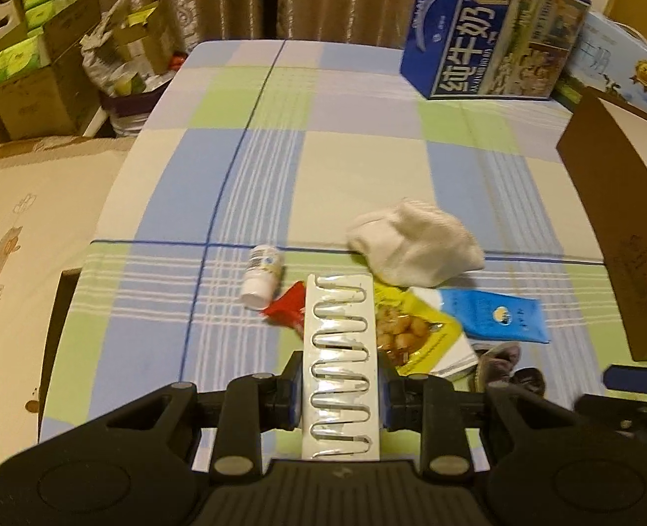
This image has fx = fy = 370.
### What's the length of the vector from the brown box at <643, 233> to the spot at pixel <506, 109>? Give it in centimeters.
About 31.8 cm apart.

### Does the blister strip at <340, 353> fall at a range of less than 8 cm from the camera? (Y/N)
N

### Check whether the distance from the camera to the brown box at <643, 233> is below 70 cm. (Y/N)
Y

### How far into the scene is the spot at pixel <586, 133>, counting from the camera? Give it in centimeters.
It's 37.7 cm away.

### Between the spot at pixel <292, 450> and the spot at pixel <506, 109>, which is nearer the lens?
Looks like the spot at pixel <292, 450>.

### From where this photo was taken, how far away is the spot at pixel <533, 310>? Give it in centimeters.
It's roughly 30.0 cm from the lens.

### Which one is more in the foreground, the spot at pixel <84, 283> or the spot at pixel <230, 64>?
Pretty sure it's the spot at pixel <84, 283>.

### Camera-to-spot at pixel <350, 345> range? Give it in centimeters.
It's about 13.4 cm away.

